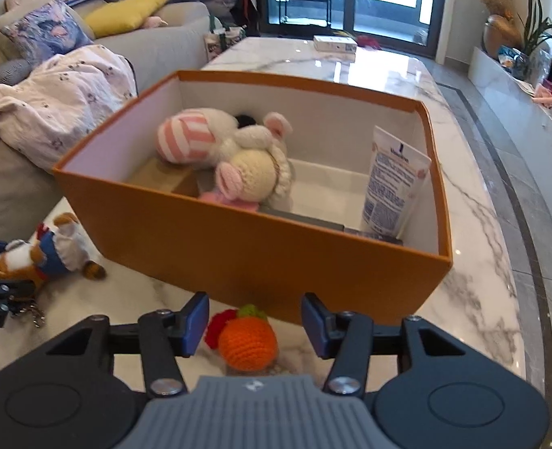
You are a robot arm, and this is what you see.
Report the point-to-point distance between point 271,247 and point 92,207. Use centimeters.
15.6
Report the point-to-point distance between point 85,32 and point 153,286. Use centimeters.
150.3
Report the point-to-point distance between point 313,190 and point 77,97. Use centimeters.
74.6
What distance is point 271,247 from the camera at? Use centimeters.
17.8
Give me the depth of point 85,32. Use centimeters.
104.1
